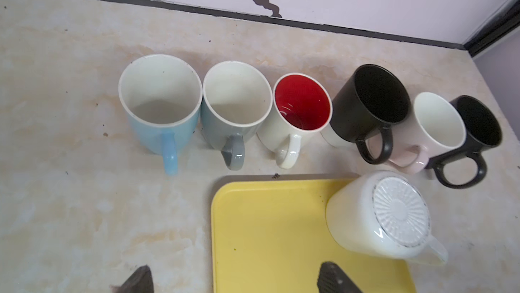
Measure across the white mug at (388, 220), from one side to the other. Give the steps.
Actual span ≈ 9.1 cm
Edge pixels: (383, 256), (396, 173)
Apparent span = √((396 - 383)² + (256 - 173)²) = 84 px
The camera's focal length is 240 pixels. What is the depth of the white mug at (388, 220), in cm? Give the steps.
Distance = focal length · actual span / apparent span = 240 · 9.1 / 84 = 26.0 cm
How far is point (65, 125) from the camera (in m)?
0.311
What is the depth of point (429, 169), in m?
0.426
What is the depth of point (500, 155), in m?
0.484
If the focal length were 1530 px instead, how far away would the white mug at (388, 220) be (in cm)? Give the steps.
Distance = focal length · actual span / apparent span = 1530 · 9.1 / 84 = 165.8 cm
